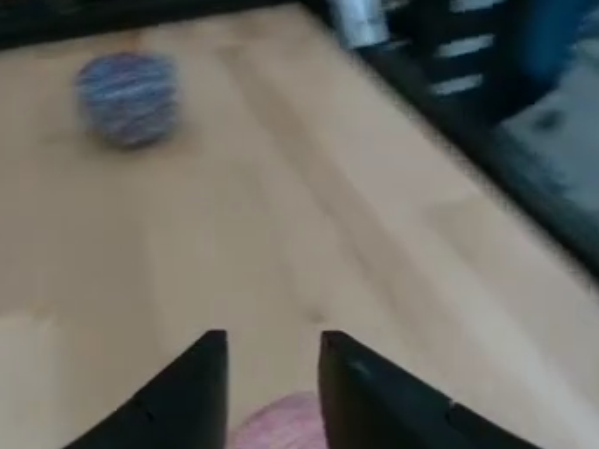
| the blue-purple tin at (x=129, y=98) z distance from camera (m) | 0.329 |
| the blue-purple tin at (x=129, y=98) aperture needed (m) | 0.063 |
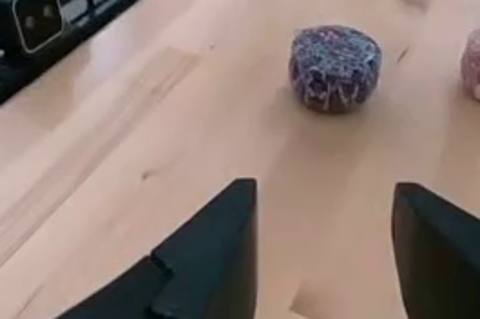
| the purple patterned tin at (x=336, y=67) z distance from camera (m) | 0.381 |
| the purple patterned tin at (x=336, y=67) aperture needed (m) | 0.059 |
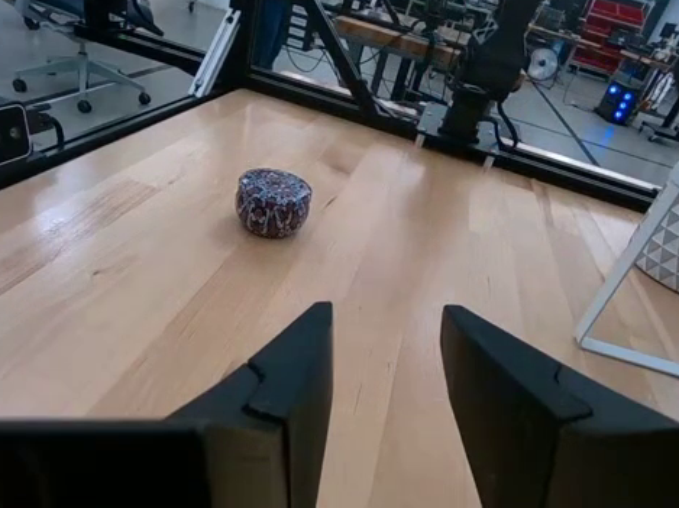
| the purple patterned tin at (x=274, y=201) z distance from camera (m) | 0.370 |
